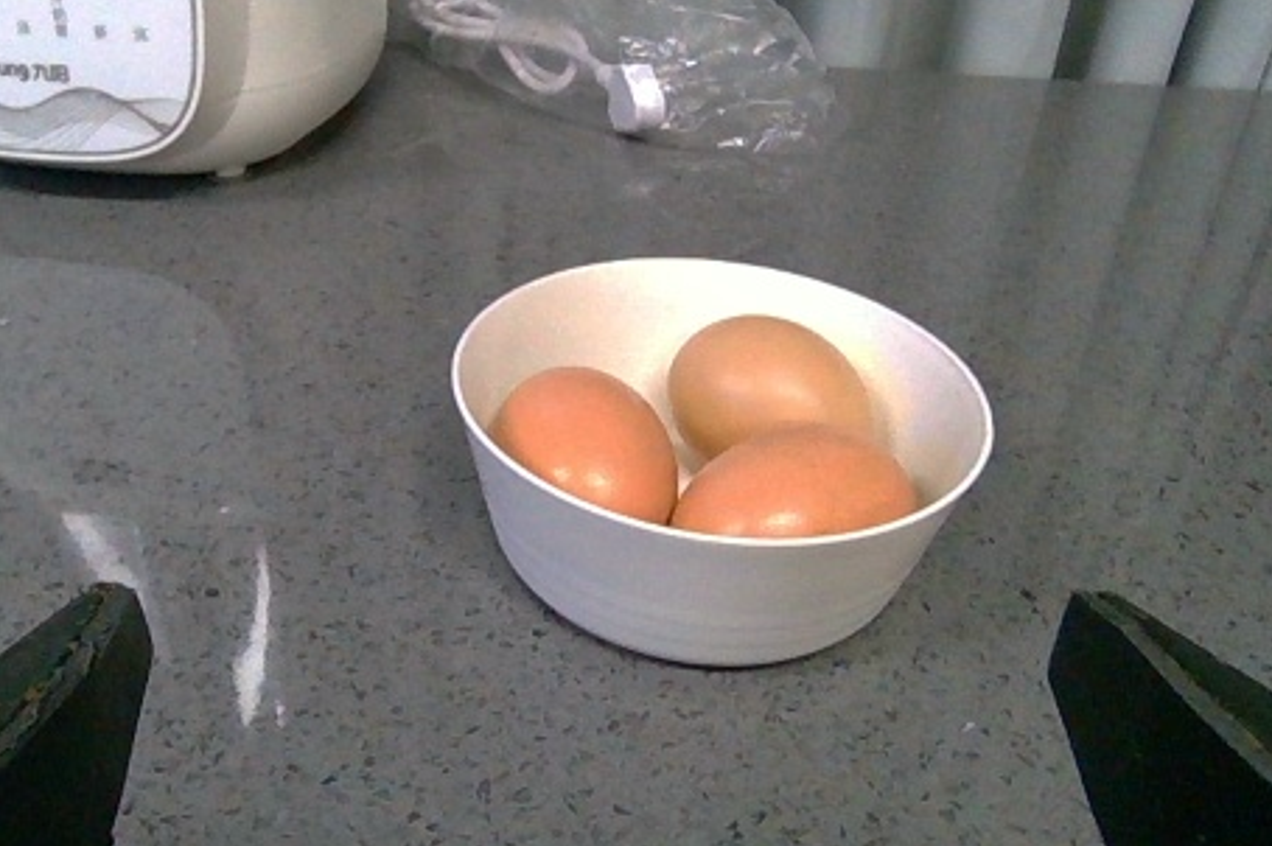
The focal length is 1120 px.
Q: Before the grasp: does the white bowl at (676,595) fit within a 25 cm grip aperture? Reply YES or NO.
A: YES
